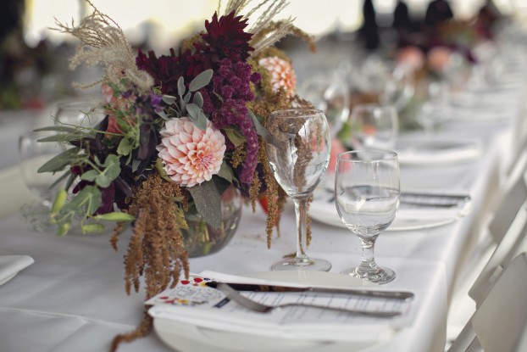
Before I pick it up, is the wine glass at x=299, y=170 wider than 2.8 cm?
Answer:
Yes
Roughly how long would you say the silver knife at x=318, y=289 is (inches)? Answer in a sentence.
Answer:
Based on the photo, the length of the silver knife at x=318, y=289 is estimated at 8.9 in.
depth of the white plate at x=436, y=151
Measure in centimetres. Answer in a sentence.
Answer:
In camera coordinates, the white plate at x=436, y=151 has a depth of 181.9 cm.
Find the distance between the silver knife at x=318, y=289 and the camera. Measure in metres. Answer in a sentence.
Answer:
Measured from the camera, the silver knife at x=318, y=289 is 1.073 m away.
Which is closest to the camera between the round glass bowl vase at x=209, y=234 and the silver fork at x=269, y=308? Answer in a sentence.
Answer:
Of the round glass bowl vase at x=209, y=234 and the silver fork at x=269, y=308, the lower depth value goes to the silver fork.
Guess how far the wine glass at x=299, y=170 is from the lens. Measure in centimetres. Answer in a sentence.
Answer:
The wine glass at x=299, y=170 lies at roughly 118.0 cm from the camera.
